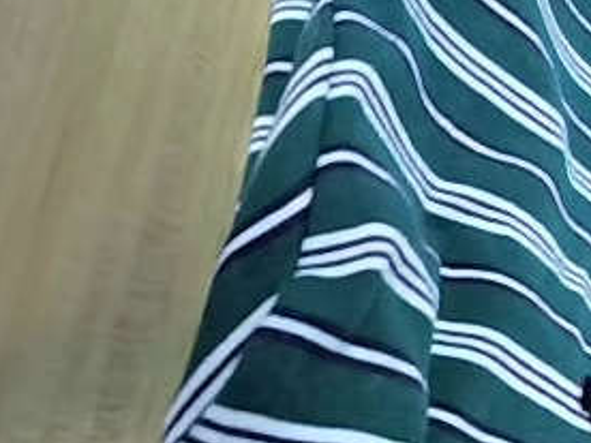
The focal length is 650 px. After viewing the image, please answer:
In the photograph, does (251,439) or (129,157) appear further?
(129,157)

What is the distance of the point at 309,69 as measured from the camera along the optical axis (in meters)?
0.14

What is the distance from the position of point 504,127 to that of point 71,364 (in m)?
0.12

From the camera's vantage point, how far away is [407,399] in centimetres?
11.2

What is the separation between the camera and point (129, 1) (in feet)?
0.52

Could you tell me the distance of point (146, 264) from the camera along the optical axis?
13.0cm

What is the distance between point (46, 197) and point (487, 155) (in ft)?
0.34

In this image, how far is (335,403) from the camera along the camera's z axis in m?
0.11

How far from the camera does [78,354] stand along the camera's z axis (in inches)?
4.52

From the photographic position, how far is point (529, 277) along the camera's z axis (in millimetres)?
162

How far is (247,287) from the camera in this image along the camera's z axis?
0.11m

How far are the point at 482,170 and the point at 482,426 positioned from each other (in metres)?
0.06

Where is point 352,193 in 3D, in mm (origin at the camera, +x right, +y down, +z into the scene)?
(10, -5, 123)

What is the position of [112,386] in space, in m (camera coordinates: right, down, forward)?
(-0.034, 0.030, 0.116)

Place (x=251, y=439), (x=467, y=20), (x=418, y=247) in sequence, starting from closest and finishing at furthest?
(x=251, y=439) → (x=418, y=247) → (x=467, y=20)

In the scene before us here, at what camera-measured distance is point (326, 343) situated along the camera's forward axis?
10.8cm

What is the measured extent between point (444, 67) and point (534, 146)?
33 millimetres

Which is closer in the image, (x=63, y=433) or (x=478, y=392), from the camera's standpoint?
(x=63, y=433)

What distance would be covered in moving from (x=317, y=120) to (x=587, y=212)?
0.12 m

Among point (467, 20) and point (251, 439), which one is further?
point (467, 20)

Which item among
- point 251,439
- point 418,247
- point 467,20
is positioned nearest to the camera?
point 251,439

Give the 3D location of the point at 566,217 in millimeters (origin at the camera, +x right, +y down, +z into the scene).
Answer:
(70, 0, 183)
